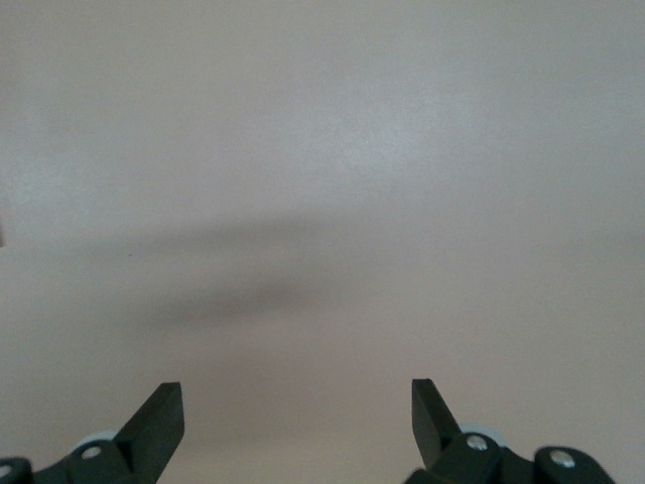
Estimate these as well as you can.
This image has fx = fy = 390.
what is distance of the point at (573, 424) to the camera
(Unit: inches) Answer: 23.8 inches
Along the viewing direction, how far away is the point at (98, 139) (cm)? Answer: 52.6 centimeters
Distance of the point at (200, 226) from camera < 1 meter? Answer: yes
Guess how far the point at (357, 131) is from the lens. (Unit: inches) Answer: 20.8 inches
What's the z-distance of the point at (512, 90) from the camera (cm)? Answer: 51.9 centimeters
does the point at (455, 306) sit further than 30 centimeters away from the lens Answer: yes
